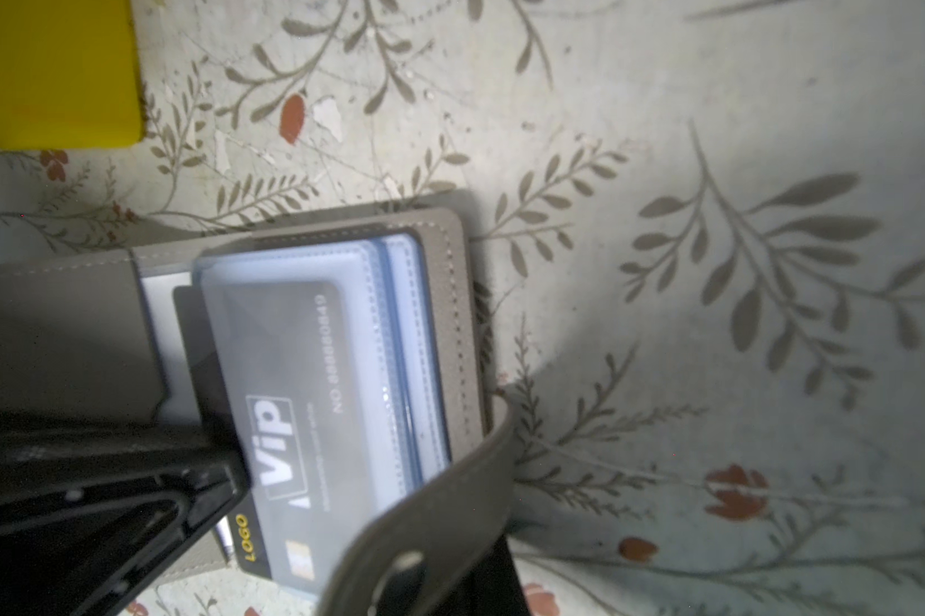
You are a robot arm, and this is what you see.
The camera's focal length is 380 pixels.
> How far left or right of the fingertips is the grey card holder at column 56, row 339? Use millimetres. Reply in plain English.
Measured left/right from the fingertips, the grey card holder sits 112 mm left.
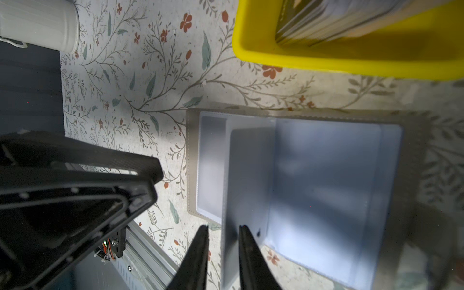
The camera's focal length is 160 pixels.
> How far left or right of the fingertips is the yellow tray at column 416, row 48? Use millimetres. Reply in plain English.
Measured left/right from the fingertips, the yellow tray sits 96 mm right.
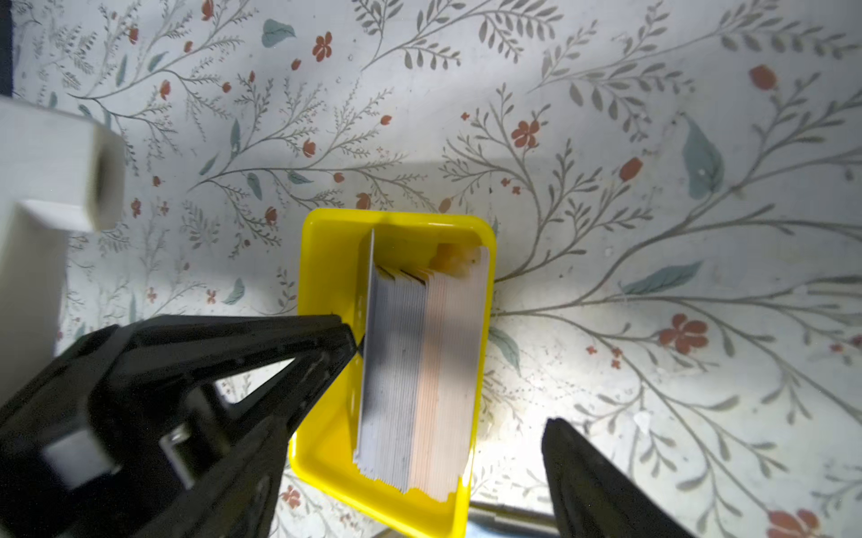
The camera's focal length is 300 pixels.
> How far left or right of the fingertips is the yellow tray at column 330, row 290? Use millimetres. Reply in plain English.
Measured left/right from the fingertips, the yellow tray sits 44 mm left.
